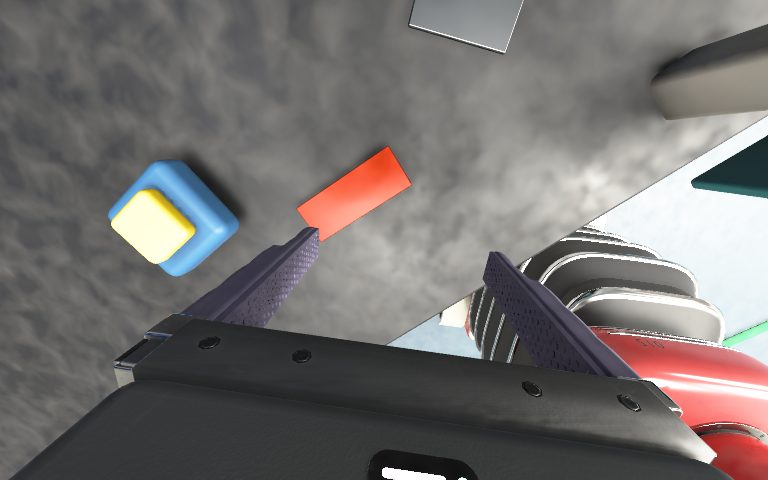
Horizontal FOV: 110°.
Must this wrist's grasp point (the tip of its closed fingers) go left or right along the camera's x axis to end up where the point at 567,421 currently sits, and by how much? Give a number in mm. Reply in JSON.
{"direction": "right", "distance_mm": 27}

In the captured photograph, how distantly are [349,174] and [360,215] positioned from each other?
4.8 cm

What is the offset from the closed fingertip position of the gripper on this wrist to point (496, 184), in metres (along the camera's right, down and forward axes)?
(0.115, -0.074, 0.102)

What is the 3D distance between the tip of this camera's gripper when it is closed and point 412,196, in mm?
129

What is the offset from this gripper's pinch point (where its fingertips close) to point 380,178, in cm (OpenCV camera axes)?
(-1.8, -7.9, 9.4)

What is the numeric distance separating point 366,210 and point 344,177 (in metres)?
0.045

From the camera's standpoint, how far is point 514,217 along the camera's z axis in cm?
32.0

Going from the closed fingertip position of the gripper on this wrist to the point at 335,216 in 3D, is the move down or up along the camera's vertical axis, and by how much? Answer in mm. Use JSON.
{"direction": "up", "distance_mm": 38}

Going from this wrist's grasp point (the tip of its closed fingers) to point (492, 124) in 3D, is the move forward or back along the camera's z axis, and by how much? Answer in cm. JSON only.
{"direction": "forward", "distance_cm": 8.2}

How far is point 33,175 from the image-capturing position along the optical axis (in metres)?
0.339

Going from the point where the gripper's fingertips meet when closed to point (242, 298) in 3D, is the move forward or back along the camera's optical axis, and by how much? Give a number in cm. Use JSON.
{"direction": "back", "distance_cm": 10.0}

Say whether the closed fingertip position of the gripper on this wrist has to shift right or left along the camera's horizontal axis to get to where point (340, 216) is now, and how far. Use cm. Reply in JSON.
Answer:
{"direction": "left", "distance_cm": 6.5}

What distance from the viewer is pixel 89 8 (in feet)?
0.909

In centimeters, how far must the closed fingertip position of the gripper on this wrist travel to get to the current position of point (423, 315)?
19.2

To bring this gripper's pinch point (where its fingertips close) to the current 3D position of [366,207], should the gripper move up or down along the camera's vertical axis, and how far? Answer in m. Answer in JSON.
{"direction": "up", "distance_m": 0.048}

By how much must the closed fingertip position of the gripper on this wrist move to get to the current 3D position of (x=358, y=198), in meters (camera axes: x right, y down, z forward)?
(-0.043, -0.058, 0.103)

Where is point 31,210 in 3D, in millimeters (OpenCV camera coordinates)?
(-464, -39, 355)

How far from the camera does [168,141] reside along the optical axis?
12.43 inches

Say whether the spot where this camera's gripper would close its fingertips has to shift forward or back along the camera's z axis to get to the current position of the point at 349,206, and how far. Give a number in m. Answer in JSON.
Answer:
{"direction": "forward", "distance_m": 0.107}

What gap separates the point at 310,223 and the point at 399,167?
0.124 metres
